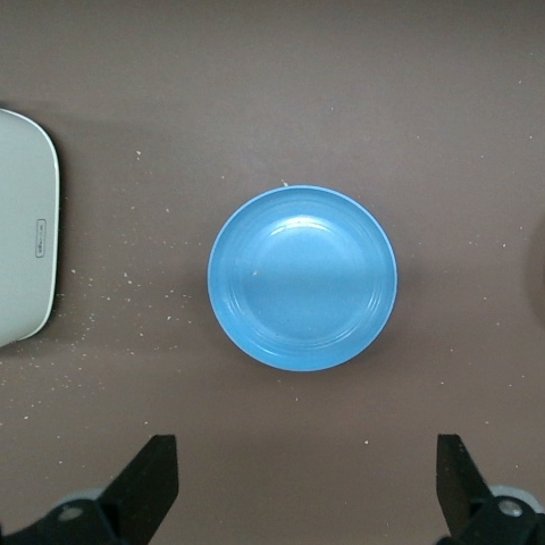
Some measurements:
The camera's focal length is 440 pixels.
In the picture, would the blue plate near (302, 279) be moved right or left to get to the toaster near (9, 234)?
=> Left.
If the gripper has to avoid the blue plate near (302, 279), which way should it move vertically in the image, up or down?
=> Down.
